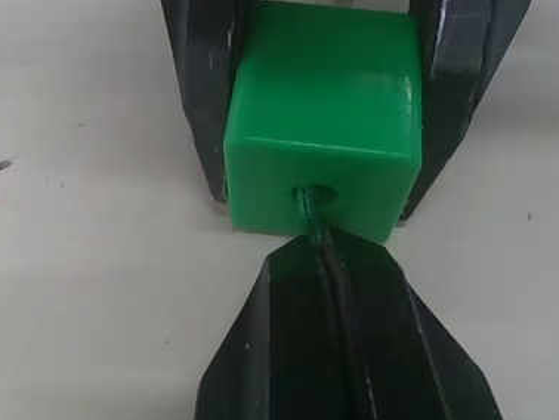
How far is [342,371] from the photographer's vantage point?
64 millimetres

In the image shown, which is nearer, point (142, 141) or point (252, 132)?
point (252, 132)

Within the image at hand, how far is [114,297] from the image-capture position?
100 mm

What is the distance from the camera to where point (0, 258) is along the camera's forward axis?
10.4 cm

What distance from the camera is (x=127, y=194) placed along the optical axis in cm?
11.0

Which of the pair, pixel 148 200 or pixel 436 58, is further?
pixel 148 200

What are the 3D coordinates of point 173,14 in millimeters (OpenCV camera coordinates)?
(-17, -31, 92)

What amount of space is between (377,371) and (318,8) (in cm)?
6.1

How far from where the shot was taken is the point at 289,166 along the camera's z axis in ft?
0.28

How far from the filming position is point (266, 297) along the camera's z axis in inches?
3.01

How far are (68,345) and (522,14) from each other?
0.289 ft

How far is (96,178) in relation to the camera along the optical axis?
112 mm

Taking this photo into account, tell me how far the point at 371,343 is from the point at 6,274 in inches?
2.72

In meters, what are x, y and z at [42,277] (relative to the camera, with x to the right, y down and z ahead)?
(-0.042, 0.012, 0.102)

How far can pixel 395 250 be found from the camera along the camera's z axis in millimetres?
104

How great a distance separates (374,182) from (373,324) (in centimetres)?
2.5

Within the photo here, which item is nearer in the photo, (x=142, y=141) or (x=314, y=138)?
(x=314, y=138)

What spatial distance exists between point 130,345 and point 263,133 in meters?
0.04

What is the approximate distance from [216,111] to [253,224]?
0.068 ft

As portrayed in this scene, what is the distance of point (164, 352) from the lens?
0.10 metres

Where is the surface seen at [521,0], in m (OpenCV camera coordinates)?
(0.035, -0.031, 0.085)
